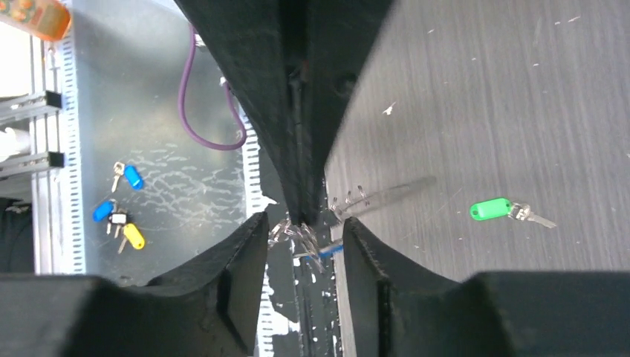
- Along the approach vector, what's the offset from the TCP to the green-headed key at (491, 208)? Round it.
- Roughly 15 centimeters ahead of the tips.
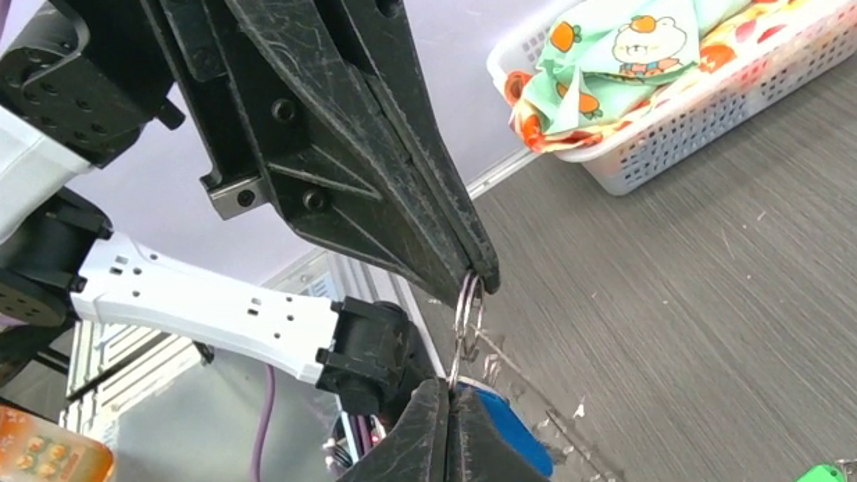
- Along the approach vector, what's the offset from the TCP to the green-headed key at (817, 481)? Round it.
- Roughly 11 centimeters ahead of the tips.
